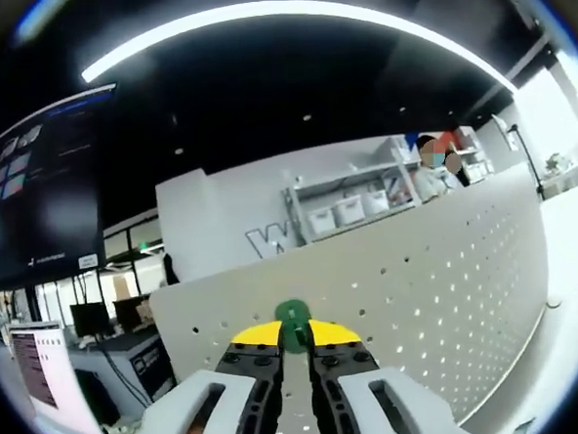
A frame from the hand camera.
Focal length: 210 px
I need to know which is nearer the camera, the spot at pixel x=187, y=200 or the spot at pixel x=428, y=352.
spot at pixel x=428, y=352
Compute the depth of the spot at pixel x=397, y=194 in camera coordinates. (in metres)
2.67
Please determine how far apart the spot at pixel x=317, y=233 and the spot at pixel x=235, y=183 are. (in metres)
1.36
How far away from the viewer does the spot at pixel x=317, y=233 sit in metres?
2.09
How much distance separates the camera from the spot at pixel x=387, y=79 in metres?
2.01
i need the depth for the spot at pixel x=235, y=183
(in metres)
2.75
